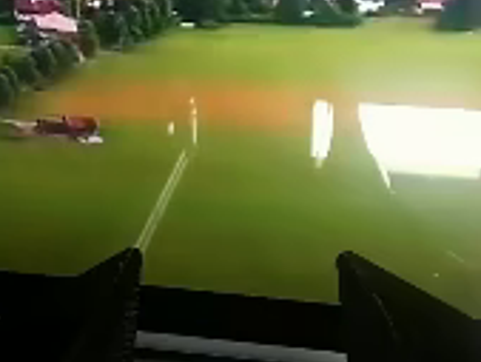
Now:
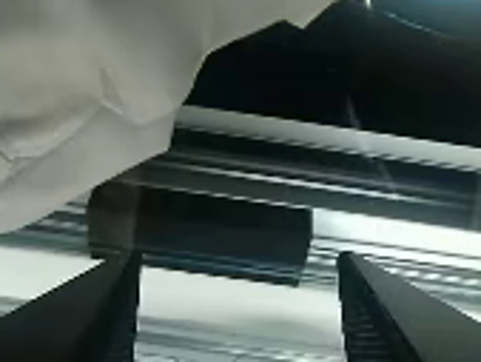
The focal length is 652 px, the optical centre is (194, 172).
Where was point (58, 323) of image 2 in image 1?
on the gripper
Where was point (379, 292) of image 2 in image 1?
on the gripper
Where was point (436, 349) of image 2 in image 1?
on the gripper
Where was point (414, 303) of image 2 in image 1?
on the gripper
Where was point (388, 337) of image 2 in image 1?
on the gripper
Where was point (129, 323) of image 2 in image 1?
on the gripper
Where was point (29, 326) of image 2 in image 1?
on the gripper
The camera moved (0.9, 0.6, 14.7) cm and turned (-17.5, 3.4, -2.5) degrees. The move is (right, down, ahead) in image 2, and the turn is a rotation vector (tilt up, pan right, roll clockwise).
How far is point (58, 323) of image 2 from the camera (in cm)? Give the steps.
Match in image 1: it moves with the camera, so can't triangulate
Depth by eye ≈ 11.7 cm
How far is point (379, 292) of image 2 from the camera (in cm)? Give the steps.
Match in image 1: it moves with the camera, so can't triangulate
Depth by eye ≈ 13.7 cm
